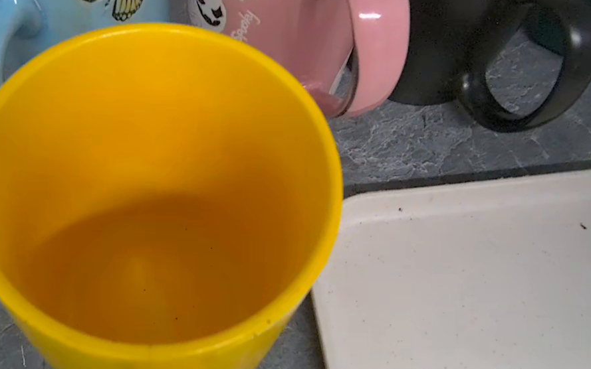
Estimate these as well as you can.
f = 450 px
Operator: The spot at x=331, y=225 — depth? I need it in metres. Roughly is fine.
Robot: 0.09 metres
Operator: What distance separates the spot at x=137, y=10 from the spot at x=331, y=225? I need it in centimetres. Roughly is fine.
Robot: 13 centimetres
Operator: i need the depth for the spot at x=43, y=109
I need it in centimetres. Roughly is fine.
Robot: 10 centimetres
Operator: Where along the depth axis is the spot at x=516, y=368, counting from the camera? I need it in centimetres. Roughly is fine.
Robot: 21 centimetres
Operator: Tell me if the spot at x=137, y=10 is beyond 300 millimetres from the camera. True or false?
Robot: false
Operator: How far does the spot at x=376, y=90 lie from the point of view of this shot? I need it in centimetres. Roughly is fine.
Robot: 16 centimetres
